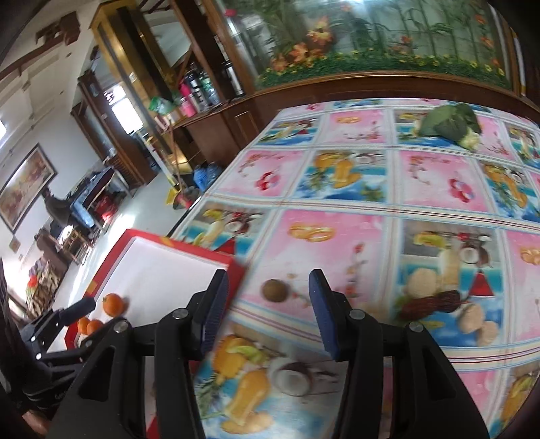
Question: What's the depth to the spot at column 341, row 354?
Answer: 0.063 m

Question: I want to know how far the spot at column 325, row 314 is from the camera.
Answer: 0.082 m

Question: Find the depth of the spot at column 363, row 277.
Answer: 0.169 m

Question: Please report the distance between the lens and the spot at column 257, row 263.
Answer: 0.226 m

